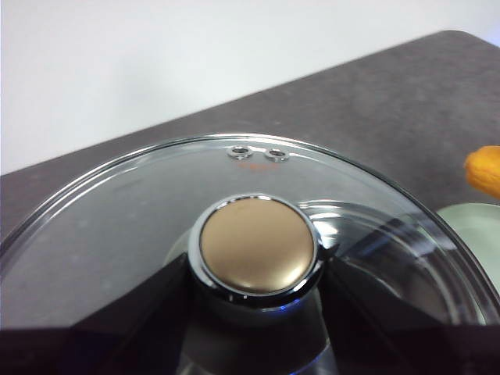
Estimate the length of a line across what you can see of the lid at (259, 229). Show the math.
Real size: about 20.9 cm
Edge pixels: (13, 232), (447, 228)
Size in pixels = sqrt((447 - 13)^2 + (232 - 228)^2) = 434 px
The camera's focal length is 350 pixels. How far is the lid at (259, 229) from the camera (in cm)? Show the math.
Depth = focal length * real size / size in pixels = 350 * 20.9 / 434 = 16.9 cm
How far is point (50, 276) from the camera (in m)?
0.154
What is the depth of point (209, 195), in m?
0.184
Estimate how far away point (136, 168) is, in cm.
19.5
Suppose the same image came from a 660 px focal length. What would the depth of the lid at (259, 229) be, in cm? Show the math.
Depth = focal length * real size / size in pixels = 660 * 20.9 / 434 = 31.8 cm
